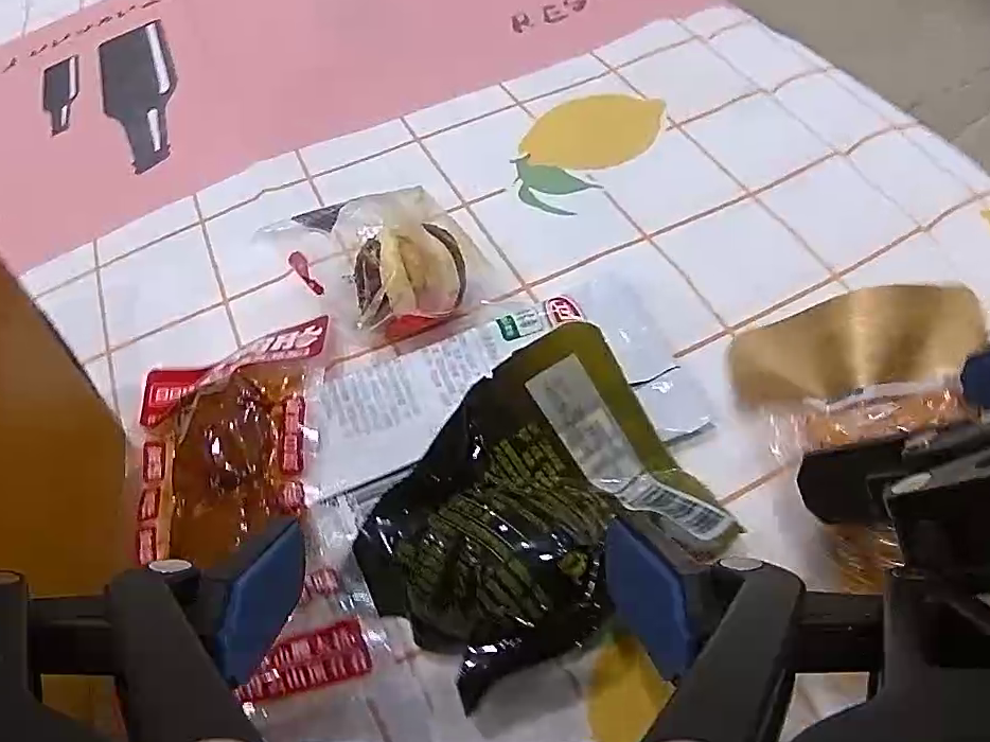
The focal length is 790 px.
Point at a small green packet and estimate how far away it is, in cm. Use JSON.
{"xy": [482, 545], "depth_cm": 17.6}
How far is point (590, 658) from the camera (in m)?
0.183
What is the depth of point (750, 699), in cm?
6.8
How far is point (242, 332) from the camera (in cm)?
26.8
